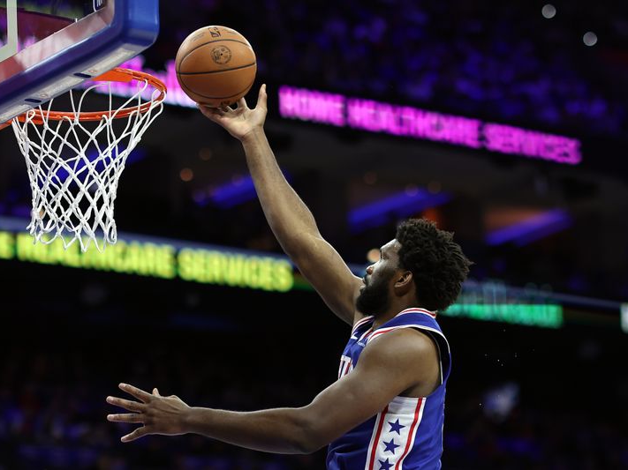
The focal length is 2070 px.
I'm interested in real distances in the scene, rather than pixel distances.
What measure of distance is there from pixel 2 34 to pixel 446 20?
77.2ft

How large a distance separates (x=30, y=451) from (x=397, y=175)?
1652 centimetres

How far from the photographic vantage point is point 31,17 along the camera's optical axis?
6515mm

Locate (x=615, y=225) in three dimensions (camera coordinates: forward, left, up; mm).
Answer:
(37197, -5423, 175)

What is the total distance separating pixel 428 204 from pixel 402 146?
6.88 meters

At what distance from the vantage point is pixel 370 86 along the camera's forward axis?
25154 millimetres

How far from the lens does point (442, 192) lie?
35.7 meters

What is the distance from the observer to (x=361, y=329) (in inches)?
249

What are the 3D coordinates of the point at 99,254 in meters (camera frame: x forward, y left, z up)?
(22.09, 2.29, -0.21)

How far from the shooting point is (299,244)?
7.06 m

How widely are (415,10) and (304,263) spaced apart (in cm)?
2283

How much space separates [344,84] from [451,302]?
1852cm

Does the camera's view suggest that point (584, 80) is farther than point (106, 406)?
Yes

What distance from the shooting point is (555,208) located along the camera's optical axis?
125 ft

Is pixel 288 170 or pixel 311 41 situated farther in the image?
pixel 288 170

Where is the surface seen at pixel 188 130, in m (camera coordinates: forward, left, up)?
(28.44, 1.73, 1.45)

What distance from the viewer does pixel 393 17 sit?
94.3 ft

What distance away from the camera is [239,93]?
722 cm

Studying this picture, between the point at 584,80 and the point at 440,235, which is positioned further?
the point at 584,80

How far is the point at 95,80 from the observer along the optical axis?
7.38m

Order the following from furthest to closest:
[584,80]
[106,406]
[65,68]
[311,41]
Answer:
[584,80] > [311,41] > [106,406] > [65,68]

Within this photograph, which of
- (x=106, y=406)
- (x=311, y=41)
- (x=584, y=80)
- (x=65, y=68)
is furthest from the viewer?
(x=584, y=80)

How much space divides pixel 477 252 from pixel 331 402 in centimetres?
2508
